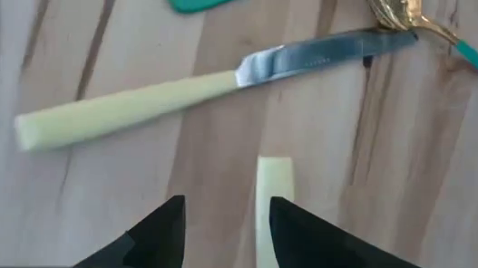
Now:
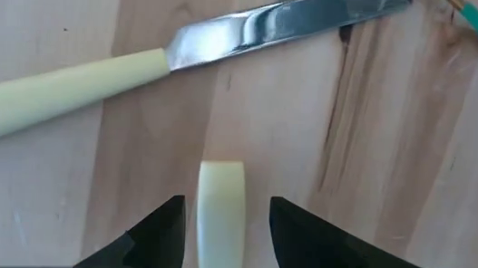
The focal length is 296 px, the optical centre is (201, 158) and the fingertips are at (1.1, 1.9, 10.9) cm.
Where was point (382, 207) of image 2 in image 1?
[401, 202]
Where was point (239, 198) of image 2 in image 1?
[289, 190]
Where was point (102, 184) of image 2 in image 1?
[178, 177]
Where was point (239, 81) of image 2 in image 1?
[287, 96]
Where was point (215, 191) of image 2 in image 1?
[269, 183]
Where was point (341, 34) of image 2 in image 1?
[364, 62]
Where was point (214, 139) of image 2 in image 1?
[267, 140]
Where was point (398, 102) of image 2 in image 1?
[411, 115]
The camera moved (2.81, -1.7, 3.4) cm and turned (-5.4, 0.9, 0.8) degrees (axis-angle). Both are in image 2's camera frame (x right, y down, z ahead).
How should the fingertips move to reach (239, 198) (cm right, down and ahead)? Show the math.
In image 1: (289, 190)
Lens distortion: small
Corrected for the turn = (289, 190) rotated by (5.4, -0.9, -0.8) degrees = (284, 161)
Parallax in x = 284 − 239 = 45 px
Pixels from centre = 284 − 201 = 83 px
Depth = (focal length × move right − pixels from centre × move ahead) ÷ parallax = (296 × 2.81 − 83 × 3.4) ÷ 45 = (831.76 − 282.2) ÷ 45 = 549.56 ÷ 45 = 12.2 cm
Right of the camera = (x − centre x) × depth ÷ focal length = (239 − 201) × 12.2 ÷ 296 = 1.6 cm
Down from the camera = (y − centre y) × depth ÷ focal length = (198 − 158) × 12.2 ÷ 296 = 1.6 cm
From the fingertips = (right, down, depth) − fingertips = (1.6, 1.6, 12.2) − (1.1, 1.9, 10.9) = (0.5, -0.3, 1.3) cm
Between the fingers? maybe
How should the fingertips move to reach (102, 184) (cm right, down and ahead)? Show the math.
In image 1: (178, 177)
Lens distortion: small
Corrected for the turn = (178, 177) rotated by (5.4, -0.9, -0.8) degrees = (173, 149)
Parallax in x = 173 − 102 = 71 px
Pixels from centre = 173 − 201 = -28 px
Depth = (focal length × move right − pixels from centre × move ahead) ÷ parallax = (296 × 2.81 − (-28) × 3.4) ÷ 71 = (831.76 − (-95.2)) ÷ 71 = 926.96 ÷ 71 = 13.1 cm
Right of the camera = (x − centre x) × depth ÷ focal length = (102 − 201) × 13.1 ÷ 296 = -4.4 cm
Down from the camera = (y − centre y) × depth ÷ focal length = (184 − 158) × 13.1 ÷ 296 = 1.2 cm
From the fingertips = (right, down, depth) − fingertips = (-4.4, 1.2, 13.1) − (1.1, 1.9, 10.9) = (-5.5, -0.7, 2.2) cm
Between the fingers? no
